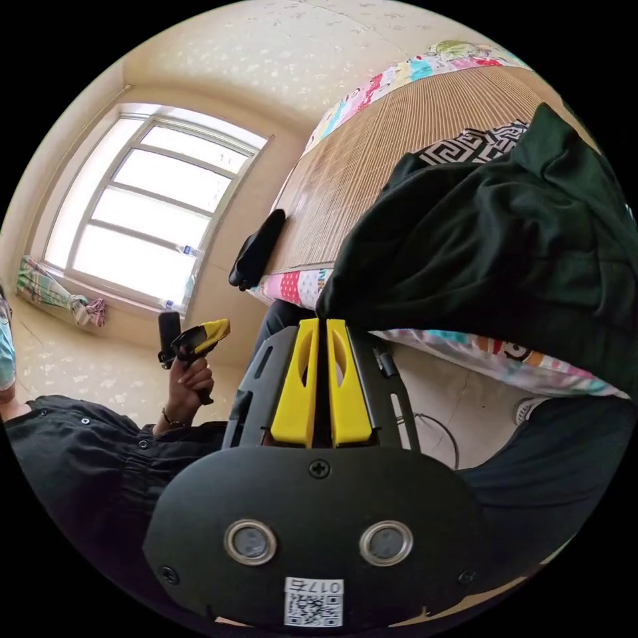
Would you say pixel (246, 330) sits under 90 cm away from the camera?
No

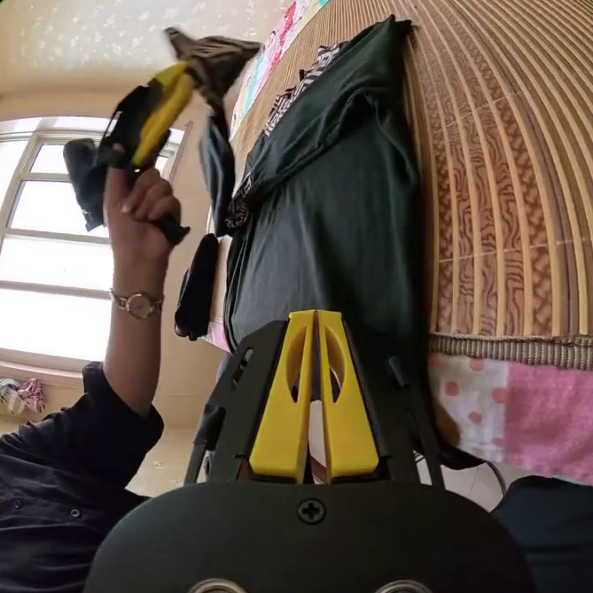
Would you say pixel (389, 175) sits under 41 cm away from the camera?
Yes

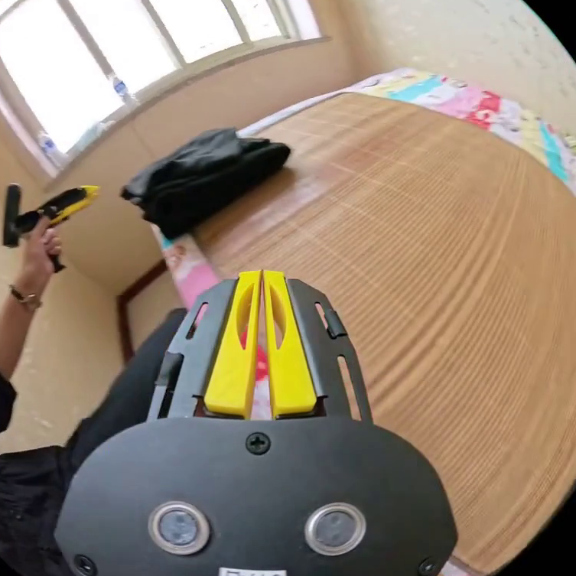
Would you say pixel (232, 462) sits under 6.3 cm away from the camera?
Yes

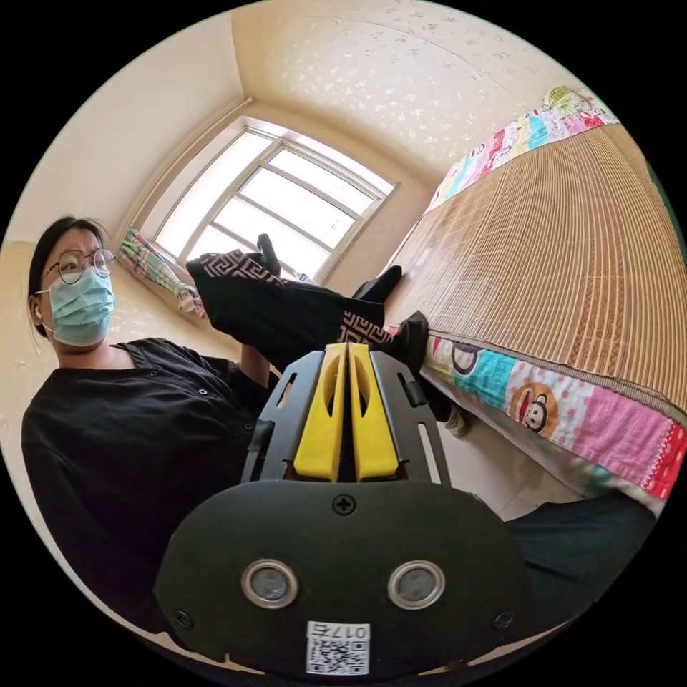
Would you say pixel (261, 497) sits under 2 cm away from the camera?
No

